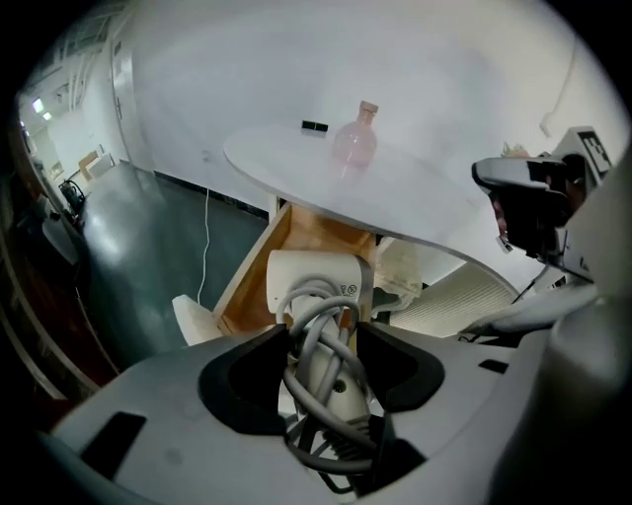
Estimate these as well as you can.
### Is the point at (316, 121) more in the foreground than the white table near (415, 188)? Reply YES or NO.
NO

### distance camera the open wooden drawer near (260, 264)
Answer in millimeters.
260 mm

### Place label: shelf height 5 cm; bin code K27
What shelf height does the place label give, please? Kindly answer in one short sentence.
The shelf height given is 5 cm.

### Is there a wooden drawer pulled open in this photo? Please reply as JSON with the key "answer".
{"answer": "yes"}

### distance camera the point at (376, 226)
Answer in millimeters.
137 mm

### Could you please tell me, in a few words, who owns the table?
Sorry, the photo can't show that.

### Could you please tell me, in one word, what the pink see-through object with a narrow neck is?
Bottle

### What margin of depth does the point at (452, 285) have over the point at (320, 234) in millimeters?
138 mm

